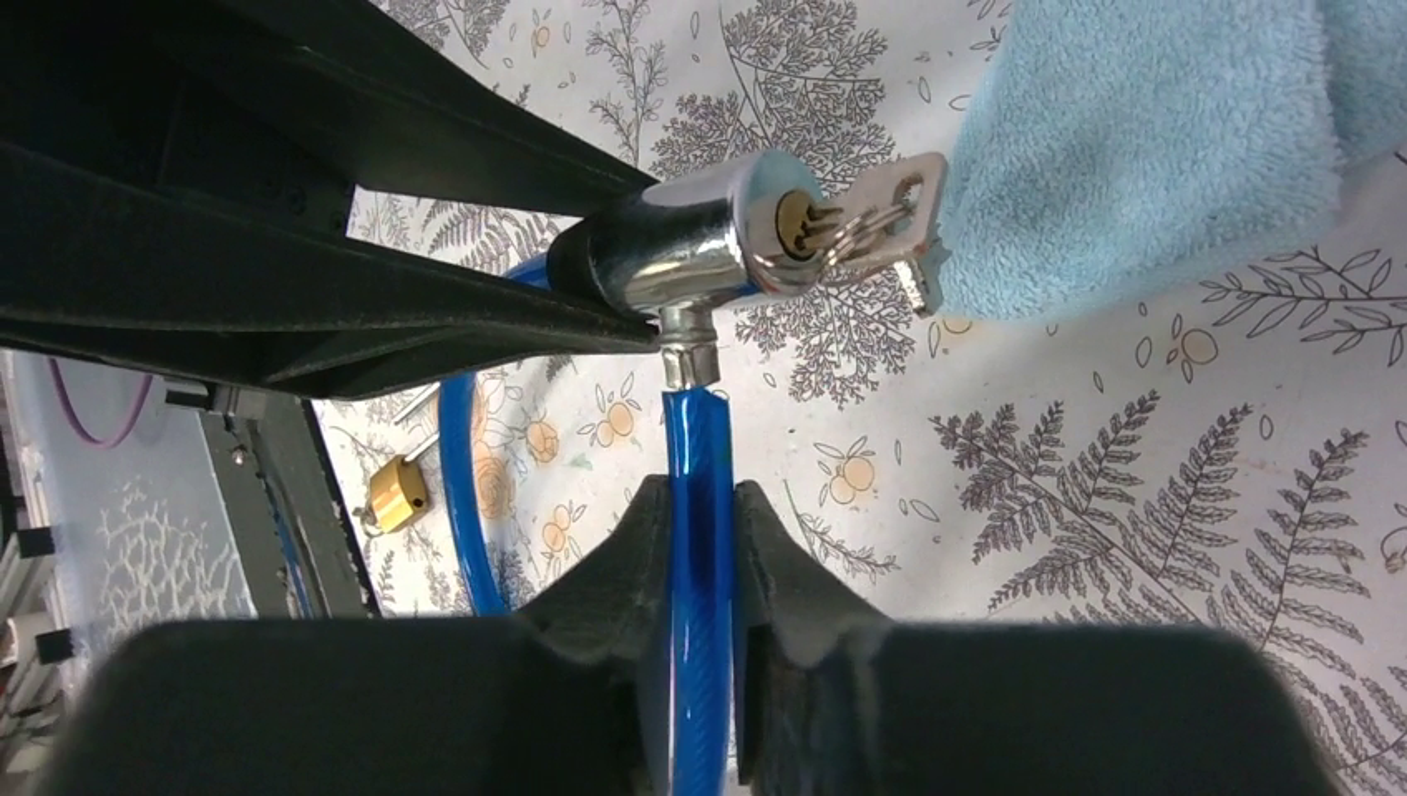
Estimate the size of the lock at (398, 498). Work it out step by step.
Actual size ≈ 2.9 cm
Opposite edges: (383, 467), (410, 521)
Apparent size = √((410 − 383)² + (521 − 467)²) = 60 px
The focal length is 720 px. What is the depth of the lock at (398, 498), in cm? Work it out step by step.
Depth = focal length × actual size / apparent size = 720 × 2.9 / 60 = 34.8 cm
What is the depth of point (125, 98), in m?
0.112
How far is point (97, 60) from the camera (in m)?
0.107
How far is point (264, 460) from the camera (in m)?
0.431
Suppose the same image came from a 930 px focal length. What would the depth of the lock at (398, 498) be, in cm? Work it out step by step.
Depth = focal length × actual size / apparent size = 930 × 2.9 / 60 = 45.0 cm
